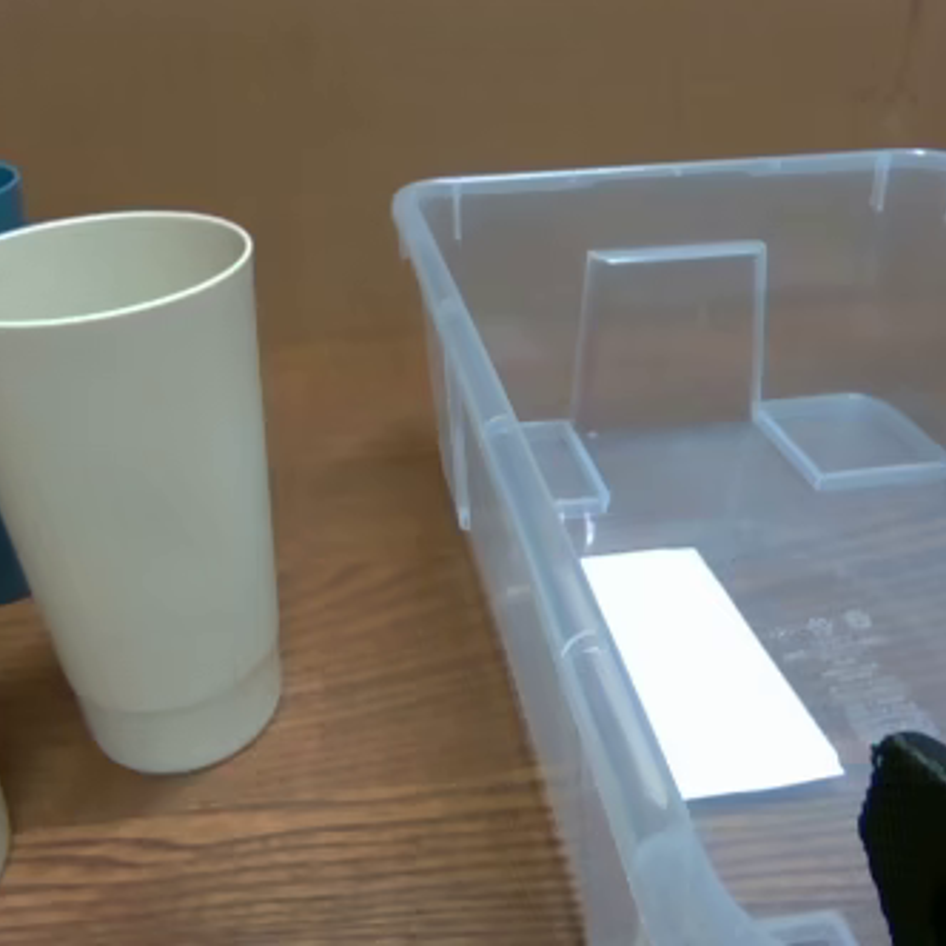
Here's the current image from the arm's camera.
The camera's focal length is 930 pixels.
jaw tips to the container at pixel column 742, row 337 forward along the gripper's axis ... 14.5 inches
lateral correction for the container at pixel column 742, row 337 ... right
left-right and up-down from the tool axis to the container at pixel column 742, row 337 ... right: 6.4 inches; down: 3.5 inches
